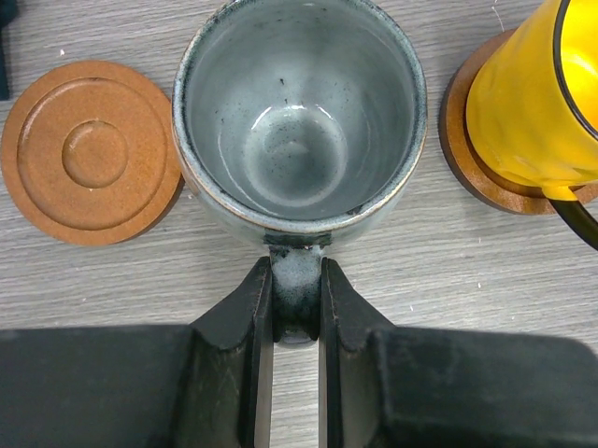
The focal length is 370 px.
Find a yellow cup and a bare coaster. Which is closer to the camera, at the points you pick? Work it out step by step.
Yellow cup: at (533, 103), depth ≈ 14.2 cm
Bare coaster: at (92, 151), depth ≈ 21.9 cm
Compare the depths: 14.2 < 21.9
Closer: yellow cup
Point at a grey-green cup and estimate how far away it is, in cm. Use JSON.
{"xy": [299, 112], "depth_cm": 15.5}
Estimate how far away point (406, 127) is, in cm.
11.8
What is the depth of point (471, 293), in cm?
21.8
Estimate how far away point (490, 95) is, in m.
0.17
